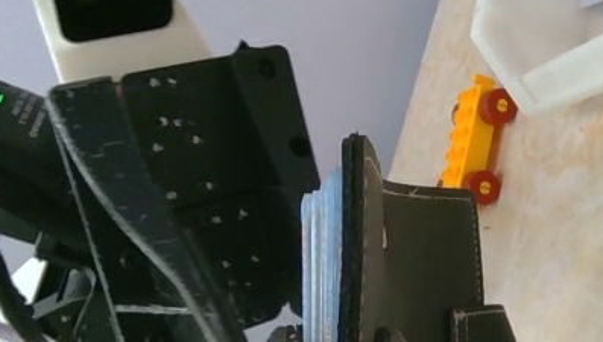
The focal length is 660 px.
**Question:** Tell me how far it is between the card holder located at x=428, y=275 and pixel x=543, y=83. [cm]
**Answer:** Straight line: 26.5 centimeters.

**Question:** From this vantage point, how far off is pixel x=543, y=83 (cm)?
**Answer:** About 39.5 centimeters.

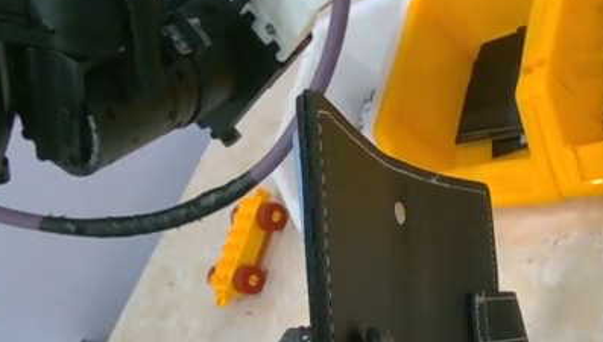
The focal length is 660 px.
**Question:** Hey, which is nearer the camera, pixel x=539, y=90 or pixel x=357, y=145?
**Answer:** Pixel x=357, y=145 is the nearer one.

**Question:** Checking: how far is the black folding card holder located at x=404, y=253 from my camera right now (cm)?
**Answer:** I'd estimate 17.0 centimeters.

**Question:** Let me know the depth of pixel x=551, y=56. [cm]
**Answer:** About 35.9 centimeters from the camera.

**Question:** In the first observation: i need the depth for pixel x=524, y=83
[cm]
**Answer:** 41.1 centimeters or so.

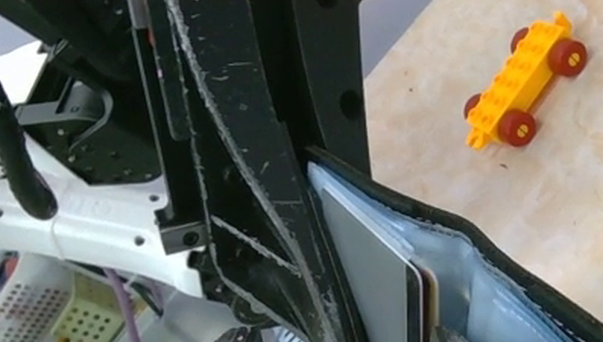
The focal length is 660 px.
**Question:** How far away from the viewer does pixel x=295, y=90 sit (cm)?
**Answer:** 21.0 centimeters, roughly.

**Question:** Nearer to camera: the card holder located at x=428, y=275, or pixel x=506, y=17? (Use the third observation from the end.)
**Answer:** Going with the card holder located at x=428, y=275.

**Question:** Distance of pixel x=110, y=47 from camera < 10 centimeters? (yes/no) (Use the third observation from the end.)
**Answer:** No.

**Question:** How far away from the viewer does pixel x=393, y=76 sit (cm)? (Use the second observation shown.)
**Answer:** 46.4 centimeters, roughly.

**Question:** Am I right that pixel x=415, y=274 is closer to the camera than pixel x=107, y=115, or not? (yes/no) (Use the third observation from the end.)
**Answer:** Yes.

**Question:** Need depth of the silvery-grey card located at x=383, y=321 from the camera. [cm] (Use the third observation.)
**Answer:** 16.2 centimeters.

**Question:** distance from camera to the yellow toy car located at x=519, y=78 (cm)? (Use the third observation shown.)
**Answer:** 49.7 centimeters.

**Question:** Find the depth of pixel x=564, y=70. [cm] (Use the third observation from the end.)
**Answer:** Maybe 37.4 centimeters.

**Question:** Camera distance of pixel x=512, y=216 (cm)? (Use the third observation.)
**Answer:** 47.4 centimeters or so.

